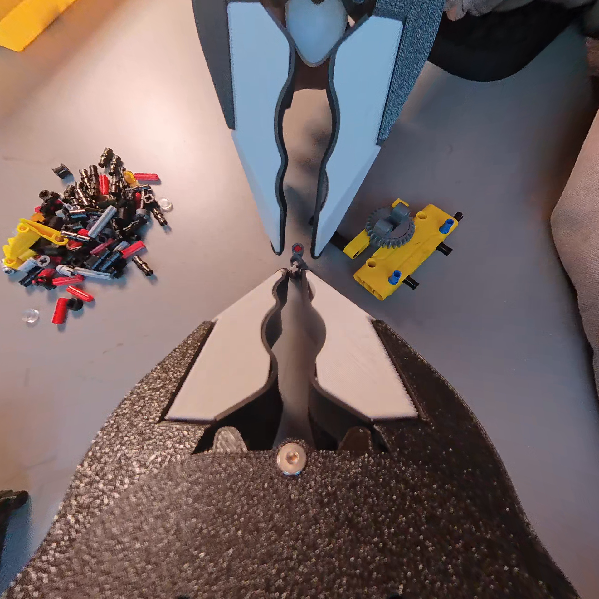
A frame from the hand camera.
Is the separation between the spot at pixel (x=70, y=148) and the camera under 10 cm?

no

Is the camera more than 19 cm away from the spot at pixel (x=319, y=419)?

no

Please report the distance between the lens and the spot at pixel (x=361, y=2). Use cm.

9.6

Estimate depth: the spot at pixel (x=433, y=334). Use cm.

15.6

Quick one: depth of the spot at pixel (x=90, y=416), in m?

0.141

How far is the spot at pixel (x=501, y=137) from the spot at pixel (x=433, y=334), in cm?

17.2

